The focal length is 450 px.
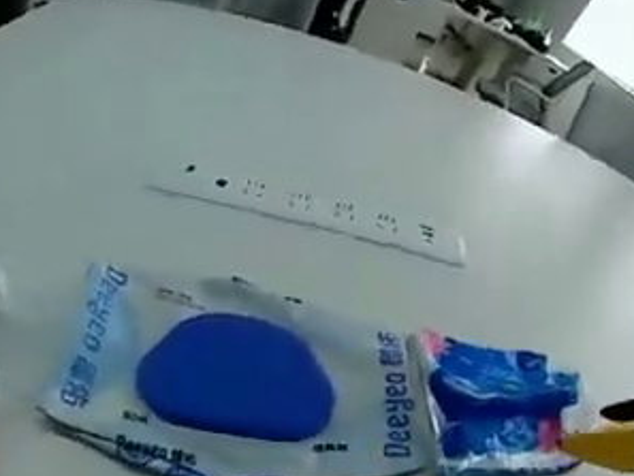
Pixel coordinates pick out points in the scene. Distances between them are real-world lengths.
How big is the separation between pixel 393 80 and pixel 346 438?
2.260 feet

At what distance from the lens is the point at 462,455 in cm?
23.4

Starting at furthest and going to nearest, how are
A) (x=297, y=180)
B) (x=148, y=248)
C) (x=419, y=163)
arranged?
(x=419, y=163)
(x=297, y=180)
(x=148, y=248)

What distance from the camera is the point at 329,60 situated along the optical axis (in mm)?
742

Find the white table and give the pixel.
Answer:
(56, 97)

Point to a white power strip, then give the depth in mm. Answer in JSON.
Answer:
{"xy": [310, 210], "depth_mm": 394}

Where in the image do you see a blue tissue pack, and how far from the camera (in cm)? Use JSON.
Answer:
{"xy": [500, 408], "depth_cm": 25.8}

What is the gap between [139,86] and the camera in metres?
0.49

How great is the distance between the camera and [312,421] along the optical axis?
8.88 inches

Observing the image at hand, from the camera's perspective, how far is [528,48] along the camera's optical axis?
278.3 cm

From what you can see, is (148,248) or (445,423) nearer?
(445,423)

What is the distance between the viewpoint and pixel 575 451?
194mm

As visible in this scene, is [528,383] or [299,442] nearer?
[299,442]

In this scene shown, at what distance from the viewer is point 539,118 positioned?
2585 millimetres

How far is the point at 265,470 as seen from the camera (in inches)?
7.85

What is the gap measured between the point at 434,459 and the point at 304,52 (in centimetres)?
69.8

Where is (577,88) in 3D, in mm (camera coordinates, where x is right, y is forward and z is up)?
(1935, 3008, 1283)

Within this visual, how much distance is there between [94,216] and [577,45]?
14.406 feet

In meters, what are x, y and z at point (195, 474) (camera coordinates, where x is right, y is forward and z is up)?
(-0.064, 0.189, -0.107)

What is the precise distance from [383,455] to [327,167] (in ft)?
1.00
